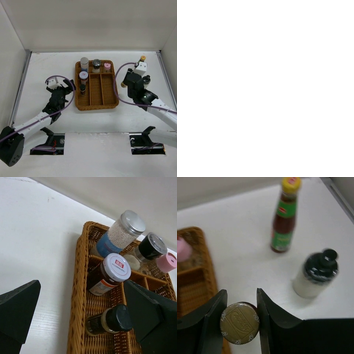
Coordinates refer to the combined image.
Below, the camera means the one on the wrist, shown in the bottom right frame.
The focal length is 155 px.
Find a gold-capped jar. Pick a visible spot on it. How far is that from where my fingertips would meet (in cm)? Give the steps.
Where the fingertips would meet: at (241, 292), depth ≈ 14.9 cm
Gold-capped jar: at (239, 324), depth ≈ 10.0 cm
Forward = object depth − fingertip depth = 10.0 − 14.9 = -4.9 cm
Right of the fingertips ≈ 0.0 cm
Down from the fingertips ≈ 1.4 cm
Straight-line distance = √(forward² + right² + down²) = √((-4.9)² + 0.0² + 1.4²) = 5.1 cm
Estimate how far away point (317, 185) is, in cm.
51.3
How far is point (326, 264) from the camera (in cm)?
24.9
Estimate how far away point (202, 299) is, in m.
0.372
